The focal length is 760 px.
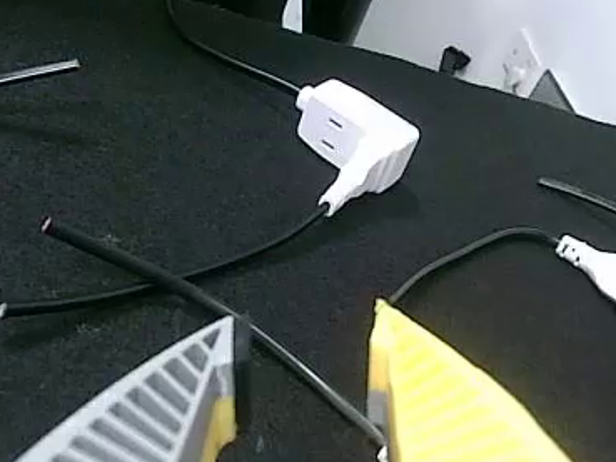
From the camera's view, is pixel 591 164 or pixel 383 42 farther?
pixel 383 42

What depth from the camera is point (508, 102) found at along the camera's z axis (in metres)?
0.429

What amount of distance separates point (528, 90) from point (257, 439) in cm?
139.5

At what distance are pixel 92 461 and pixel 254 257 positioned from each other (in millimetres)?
176

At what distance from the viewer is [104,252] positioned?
241 millimetres

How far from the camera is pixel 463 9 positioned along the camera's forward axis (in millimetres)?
1634

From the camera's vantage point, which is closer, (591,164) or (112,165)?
(112,165)

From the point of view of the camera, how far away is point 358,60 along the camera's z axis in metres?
0.404

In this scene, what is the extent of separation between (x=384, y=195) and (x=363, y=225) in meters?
0.026

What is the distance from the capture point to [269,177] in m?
0.304

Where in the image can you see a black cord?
[287, 357]

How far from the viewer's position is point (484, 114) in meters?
0.408

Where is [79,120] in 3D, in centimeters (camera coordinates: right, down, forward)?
(-8.9, -4.3, 29.0)

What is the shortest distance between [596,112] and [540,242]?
3.417 feet

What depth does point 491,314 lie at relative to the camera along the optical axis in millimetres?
290

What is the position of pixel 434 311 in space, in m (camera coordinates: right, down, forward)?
(0.046, 0.029, 0.279)

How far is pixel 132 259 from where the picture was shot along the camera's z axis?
24.1cm

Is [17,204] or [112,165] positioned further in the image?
[112,165]
